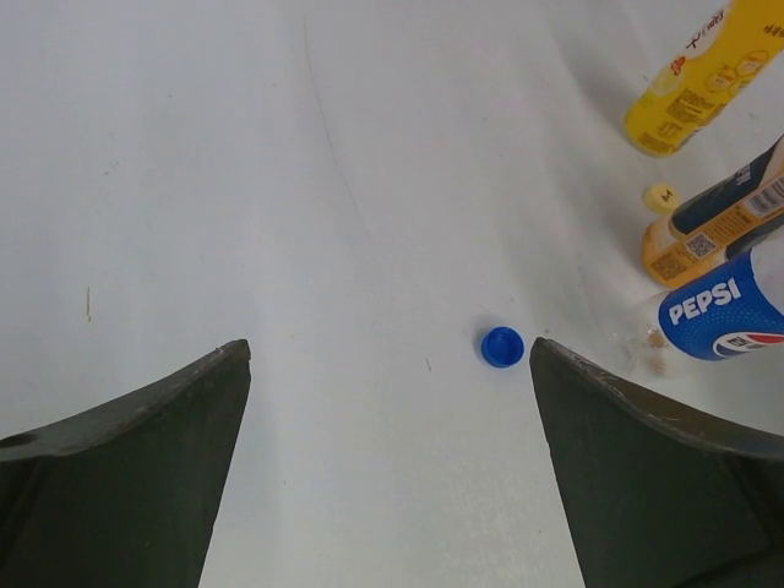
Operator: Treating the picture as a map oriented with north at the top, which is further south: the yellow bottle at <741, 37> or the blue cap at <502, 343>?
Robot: the blue cap
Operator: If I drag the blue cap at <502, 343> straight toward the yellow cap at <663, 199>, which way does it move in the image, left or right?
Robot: right
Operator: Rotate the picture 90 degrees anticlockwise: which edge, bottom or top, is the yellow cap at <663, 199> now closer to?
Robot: top
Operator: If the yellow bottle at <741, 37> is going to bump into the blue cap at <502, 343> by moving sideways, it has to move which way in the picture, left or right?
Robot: left
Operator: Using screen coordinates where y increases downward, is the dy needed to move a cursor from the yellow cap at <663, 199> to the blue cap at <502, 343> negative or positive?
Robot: positive
